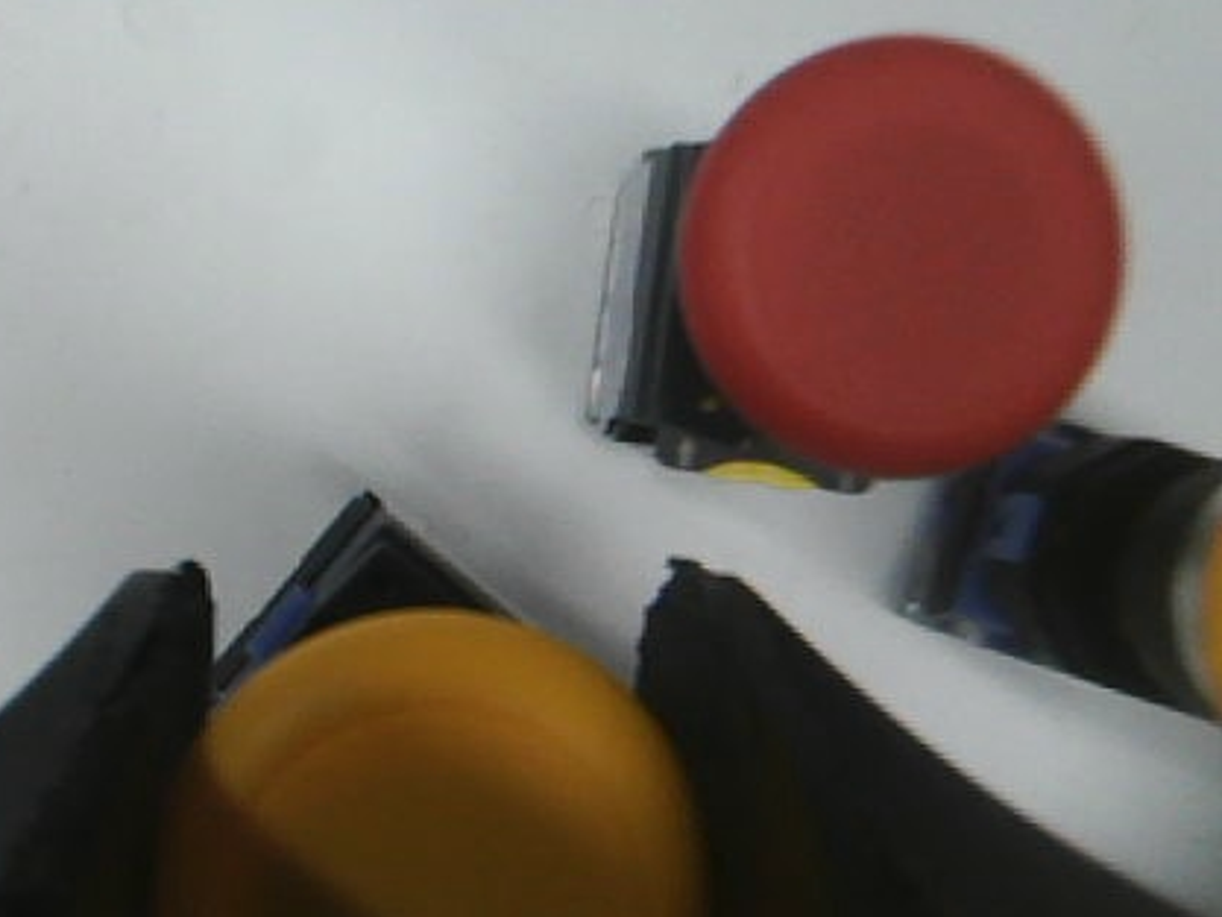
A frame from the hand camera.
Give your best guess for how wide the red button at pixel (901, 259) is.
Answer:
~1.5 in
